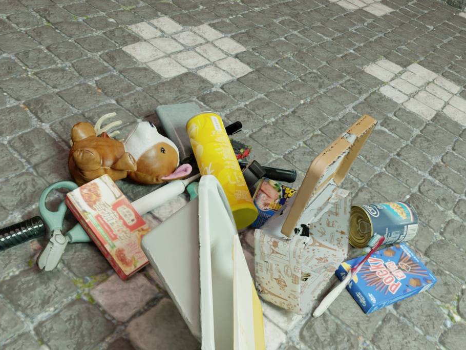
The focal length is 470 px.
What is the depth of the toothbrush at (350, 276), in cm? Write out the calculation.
Edge pixels: (383, 236), (313, 317)
Actual size across the view ≈ 16.7 cm
Apparent size = sqrt((383 - 313)^2 + (317 - 236)^2) = 107 px
Distance = focal length * actual size / apparent size = 470 * 16.7 / 107 = 73.4 cm
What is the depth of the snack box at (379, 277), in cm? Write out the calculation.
Edge pixels: (348, 291), (421, 261)
Actual size across the view ≈ 13.2 cm
Apparent size = sqrt((421 - 348)^2 + (291 - 261)^2) = 79 px
Distance = focal length * actual size / apparent size = 470 * 13.2 / 79 = 78.5 cm
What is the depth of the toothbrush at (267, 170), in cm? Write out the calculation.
Edge pixels: (185, 157), (296, 178)
Actual size across the view ≈ 21.6 cm
Apparent size = sqrt((296 - 185)^2 + (178 - 157)^2) = 113 px
Distance = focal length * actual size / apparent size = 470 * 21.6 / 113 = 89.8 cm
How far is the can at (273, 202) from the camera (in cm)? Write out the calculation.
Edge pixels: (290, 187), (251, 227)
Actual size across the view ≈ 9.8 cm
Apparent size = sqrt((290 - 251)^2 + (227 - 187)^2) = 56 px
Distance = focal length * actual size / apparent size = 470 * 9.8 / 56 = 82.2 cm
